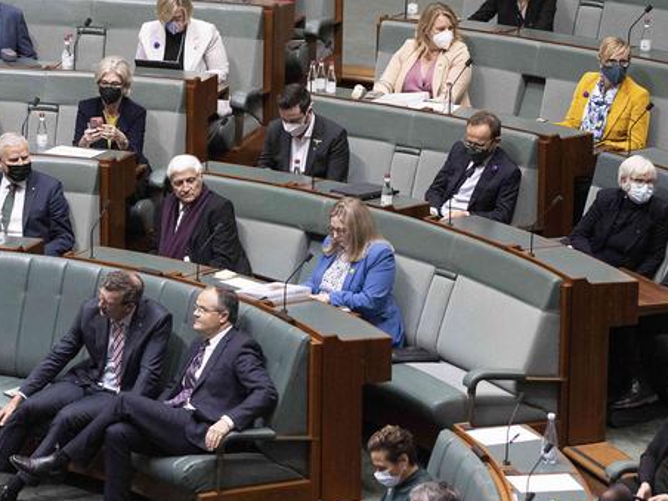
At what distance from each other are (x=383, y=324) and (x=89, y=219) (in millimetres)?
2018

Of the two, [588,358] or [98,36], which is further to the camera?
[98,36]

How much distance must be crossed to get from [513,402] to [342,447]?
0.73m

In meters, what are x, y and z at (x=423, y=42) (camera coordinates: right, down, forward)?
(0.39, -0.91, 18.68)

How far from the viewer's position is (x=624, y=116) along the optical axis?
684 inches

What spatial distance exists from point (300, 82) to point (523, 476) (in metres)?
8.19

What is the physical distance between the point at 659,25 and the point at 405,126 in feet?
9.06

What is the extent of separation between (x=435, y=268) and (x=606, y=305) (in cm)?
107

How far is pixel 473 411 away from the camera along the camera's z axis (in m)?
14.0

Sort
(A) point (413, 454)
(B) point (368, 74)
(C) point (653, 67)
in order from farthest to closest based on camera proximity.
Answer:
(B) point (368, 74)
(C) point (653, 67)
(A) point (413, 454)

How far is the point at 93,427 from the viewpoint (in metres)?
13.8

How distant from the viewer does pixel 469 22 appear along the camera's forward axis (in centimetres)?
1944

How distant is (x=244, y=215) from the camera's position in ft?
53.3

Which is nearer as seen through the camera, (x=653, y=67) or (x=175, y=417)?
(x=175, y=417)

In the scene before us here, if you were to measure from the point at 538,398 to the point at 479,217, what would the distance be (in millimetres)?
1572

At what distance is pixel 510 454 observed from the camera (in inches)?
496

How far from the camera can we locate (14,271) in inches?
595

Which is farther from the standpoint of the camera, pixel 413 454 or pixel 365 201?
pixel 365 201

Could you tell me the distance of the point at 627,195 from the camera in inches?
611

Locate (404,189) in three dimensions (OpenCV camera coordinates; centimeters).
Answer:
(28, -24, 1715)

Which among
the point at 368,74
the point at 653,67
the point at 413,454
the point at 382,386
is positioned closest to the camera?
the point at 413,454

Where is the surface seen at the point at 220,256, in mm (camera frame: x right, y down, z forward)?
(-420, 22, 15887)

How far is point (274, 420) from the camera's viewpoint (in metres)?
13.6
